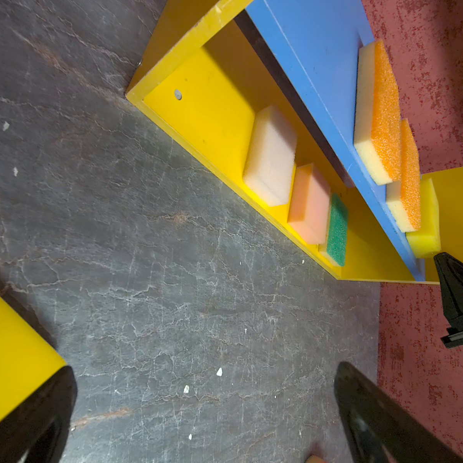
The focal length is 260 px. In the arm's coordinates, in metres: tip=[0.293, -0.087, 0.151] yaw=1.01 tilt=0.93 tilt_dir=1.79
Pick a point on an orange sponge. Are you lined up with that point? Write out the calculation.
Orange sponge: at (376, 140)
Where the gripper would land if lowered straight down: (71, 323)
Offset right in the picture ~ 0.182 m
Offset up in the picture ~ 0.138 m
Picture right, in the arm's axes = (cos(yaw), sin(yaw)) = (cos(1.01), sin(1.01)) = (0.532, 0.847)
Picture up, in the arm's axes = (-sin(yaw), cos(yaw)) = (-0.847, 0.532)
Move = offset right * picture right + offset up * picture up = 0.182 * (0.532, 0.847) + 0.138 * (-0.847, 0.532) = (-0.020, 0.228) m
New position = tip + move = (0.293, -0.087) + (-0.020, 0.228) = (0.273, 0.141) m
Distance to move = sqrt((-0.020)**2 + 0.228**2) = 0.229 m
Lined up (within 0.02 m)? 0.229 >= 0.02, so no
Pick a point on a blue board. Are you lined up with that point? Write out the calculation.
Blue board: at (315, 34)
Where the gripper would land if lowered straight down: (71, 323)
Offset right in the picture ~ 0.109 m
Offset up in the picture ~ 0.197 m
Picture right, in the arm's axes = (cos(yaw), sin(yaw)) = (cos(1.01), sin(1.01)) = (0.532, 0.847)
Picture up, in the arm's axes = (-sin(yaw), cos(yaw)) = (-0.847, 0.532)
Move = offset right * picture right + offset up * picture up = 0.109 * (0.532, 0.847) + 0.197 * (-0.847, 0.532) = (-0.109, 0.197) m
New position = tip + move = (0.293, -0.087) + (-0.109, 0.197) = (0.184, 0.110) m
Distance to move = sqrt((-0.109)**2 + 0.197**2) = 0.225 m
Lined up (within 0.02 m)? 0.225 >= 0.02, so no
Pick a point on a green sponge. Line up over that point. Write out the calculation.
Green sponge: at (333, 246)
Where the gripper would land if lowered straight down: (71, 323)
Offset right in the picture ~ 0.419 m
Offset up in the picture ~ 0.072 m
Picture right, in the arm's axes = (cos(yaw), sin(yaw)) = (cos(1.01), sin(1.01)) = (0.532, 0.847)
Picture up, in the arm's axes = (-sin(yaw), cos(yaw)) = (-0.847, 0.532)
Move = offset right * picture right + offset up * picture up = 0.419 * (0.532, 0.847) + 0.072 * (-0.847, 0.532) = (0.162, 0.393) m
New position = tip + move = (0.293, -0.087) + (0.162, 0.393) = (0.455, 0.306) m
Distance to move = sqrt(0.162**2 + 0.393**2) = 0.425 m
Lined up before moving (within 0.02 m)? 0.425 >= 0.02, so no
